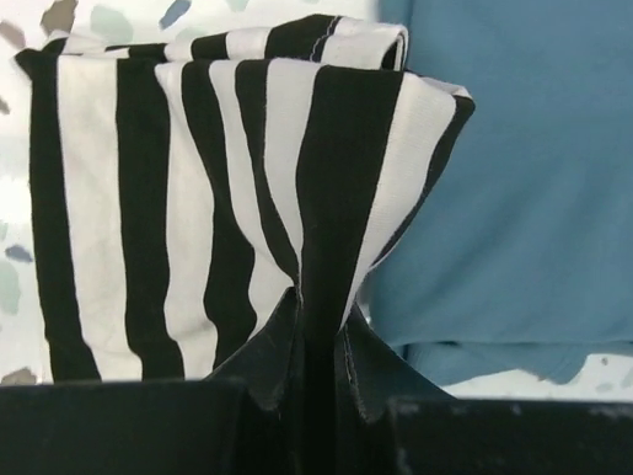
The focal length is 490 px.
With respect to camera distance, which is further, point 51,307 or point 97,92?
point 51,307

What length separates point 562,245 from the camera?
0.764ft

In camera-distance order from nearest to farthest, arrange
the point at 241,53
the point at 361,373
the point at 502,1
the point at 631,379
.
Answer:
the point at 361,373 < the point at 241,53 < the point at 502,1 < the point at 631,379

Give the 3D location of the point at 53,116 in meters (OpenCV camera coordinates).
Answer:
(-0.105, -0.048, 0.193)

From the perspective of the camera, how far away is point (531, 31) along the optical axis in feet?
0.682

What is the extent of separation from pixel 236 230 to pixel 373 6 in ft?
0.407

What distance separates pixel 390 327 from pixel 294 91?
0.142 metres

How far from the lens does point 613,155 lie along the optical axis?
23.1 cm

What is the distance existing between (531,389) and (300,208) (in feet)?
0.277

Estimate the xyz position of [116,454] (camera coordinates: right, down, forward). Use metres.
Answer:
(-0.013, 0.014, 0.031)

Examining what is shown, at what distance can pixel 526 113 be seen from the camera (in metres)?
0.215

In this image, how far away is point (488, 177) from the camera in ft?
0.725

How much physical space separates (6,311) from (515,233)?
0.234 m

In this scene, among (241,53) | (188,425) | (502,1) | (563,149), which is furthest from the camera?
(563,149)

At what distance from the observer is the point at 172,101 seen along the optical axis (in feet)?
0.596

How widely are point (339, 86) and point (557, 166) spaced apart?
0.163 meters

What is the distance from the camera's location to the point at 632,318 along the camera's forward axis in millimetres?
250

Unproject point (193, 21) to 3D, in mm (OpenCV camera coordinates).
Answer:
(-53, -94, 210)

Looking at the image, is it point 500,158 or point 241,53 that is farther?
point 500,158

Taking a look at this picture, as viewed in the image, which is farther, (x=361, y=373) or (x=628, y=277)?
(x=628, y=277)

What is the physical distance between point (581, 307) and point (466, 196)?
87 mm

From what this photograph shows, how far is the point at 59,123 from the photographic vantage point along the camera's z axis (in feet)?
0.635

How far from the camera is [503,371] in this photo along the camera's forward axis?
25.5 cm
